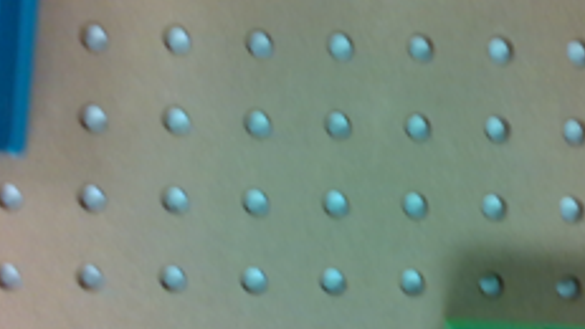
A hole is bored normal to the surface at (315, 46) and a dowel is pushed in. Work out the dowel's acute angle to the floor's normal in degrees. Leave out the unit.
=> 0
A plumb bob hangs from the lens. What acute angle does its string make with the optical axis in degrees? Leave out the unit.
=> 3
